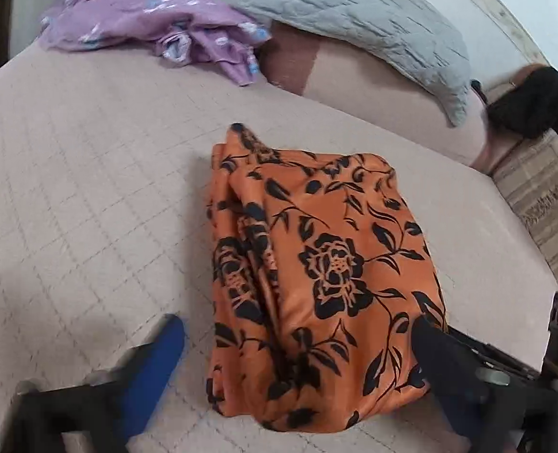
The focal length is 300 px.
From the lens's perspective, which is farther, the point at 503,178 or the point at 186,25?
the point at 503,178

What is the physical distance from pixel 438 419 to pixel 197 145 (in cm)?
41.3

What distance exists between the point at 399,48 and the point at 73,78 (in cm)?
61.8

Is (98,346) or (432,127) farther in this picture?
(432,127)

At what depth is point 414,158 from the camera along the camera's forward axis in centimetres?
63.1

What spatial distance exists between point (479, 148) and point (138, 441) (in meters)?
1.064

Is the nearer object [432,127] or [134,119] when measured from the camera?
[134,119]

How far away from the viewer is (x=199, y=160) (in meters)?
0.321

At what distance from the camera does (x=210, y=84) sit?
446 millimetres

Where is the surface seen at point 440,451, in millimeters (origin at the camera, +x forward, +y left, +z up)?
(197, -160, -228)

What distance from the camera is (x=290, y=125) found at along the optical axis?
18.42 inches

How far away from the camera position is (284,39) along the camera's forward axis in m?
0.534

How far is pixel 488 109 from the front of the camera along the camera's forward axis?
2.390 feet

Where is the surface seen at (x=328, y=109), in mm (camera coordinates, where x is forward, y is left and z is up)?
(593, -103, 252)

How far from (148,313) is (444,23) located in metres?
0.944

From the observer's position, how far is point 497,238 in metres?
0.567

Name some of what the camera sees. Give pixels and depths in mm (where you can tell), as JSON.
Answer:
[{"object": "orange floral garment", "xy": [321, 270]}, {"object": "grey pillow", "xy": [359, 12], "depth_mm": 456}, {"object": "purple garment", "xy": [153, 26], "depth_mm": 375}, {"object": "quilted pink bed", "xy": [58, 203], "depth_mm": 216}]

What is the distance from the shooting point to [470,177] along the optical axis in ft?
2.453
